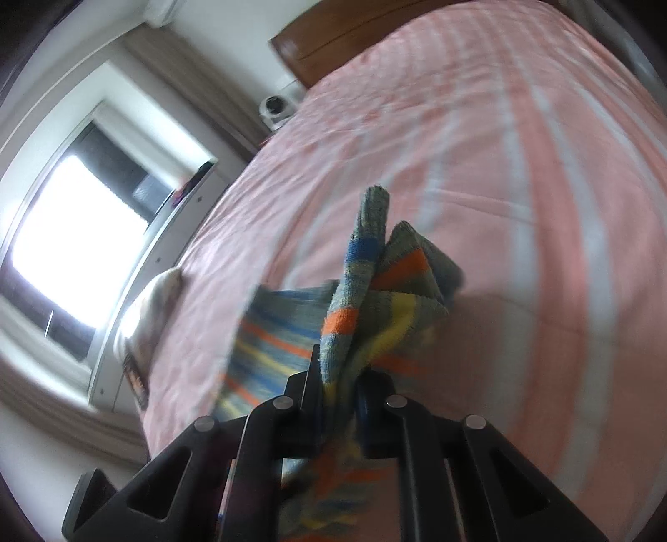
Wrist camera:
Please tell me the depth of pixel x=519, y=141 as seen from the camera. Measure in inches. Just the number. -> 9.4
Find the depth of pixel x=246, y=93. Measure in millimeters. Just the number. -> 1757
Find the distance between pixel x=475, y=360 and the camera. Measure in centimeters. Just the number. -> 16.7
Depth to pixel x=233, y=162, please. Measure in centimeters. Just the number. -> 205.8
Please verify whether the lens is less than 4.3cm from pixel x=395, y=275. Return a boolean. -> false
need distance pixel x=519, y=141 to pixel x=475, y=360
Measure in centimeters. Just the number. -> 30.0
